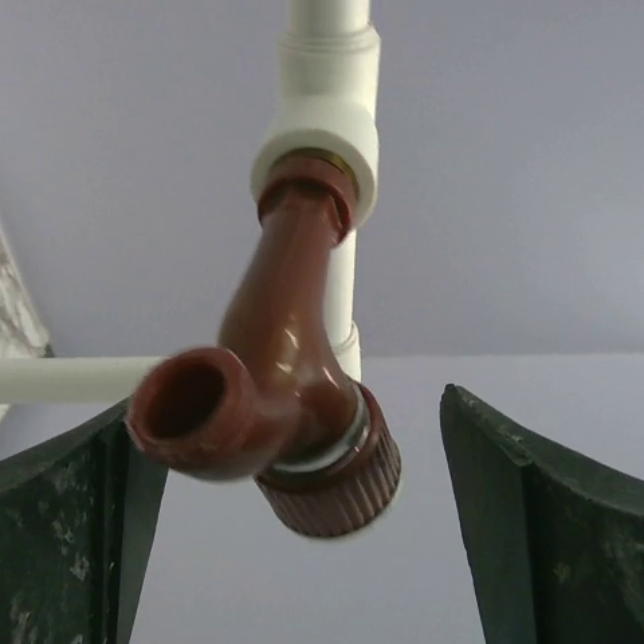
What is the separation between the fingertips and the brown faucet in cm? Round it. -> 4 cm
